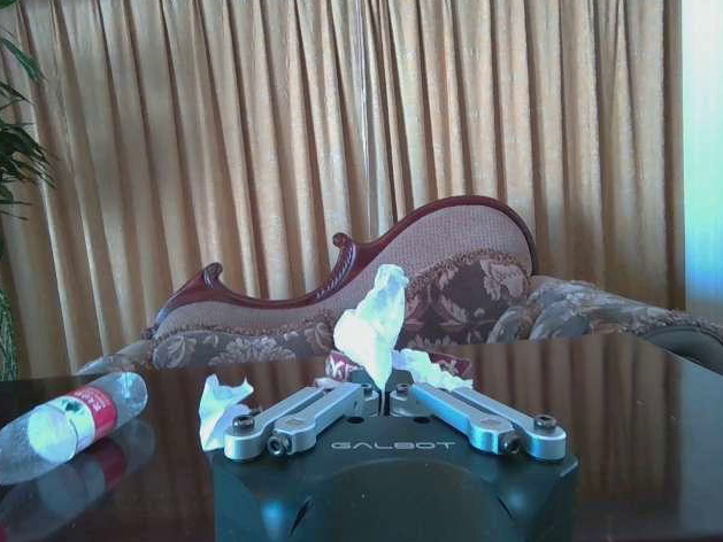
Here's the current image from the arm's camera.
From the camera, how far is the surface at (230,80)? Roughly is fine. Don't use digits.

two hundred thirty-five centimetres

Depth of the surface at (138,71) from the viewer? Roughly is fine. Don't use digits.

two hundred thirty-five centimetres

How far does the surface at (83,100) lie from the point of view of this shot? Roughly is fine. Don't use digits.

two hundred thirty-seven centimetres

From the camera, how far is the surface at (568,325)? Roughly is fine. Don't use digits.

one hundred seven centimetres

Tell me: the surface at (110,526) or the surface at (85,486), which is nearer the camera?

the surface at (110,526)

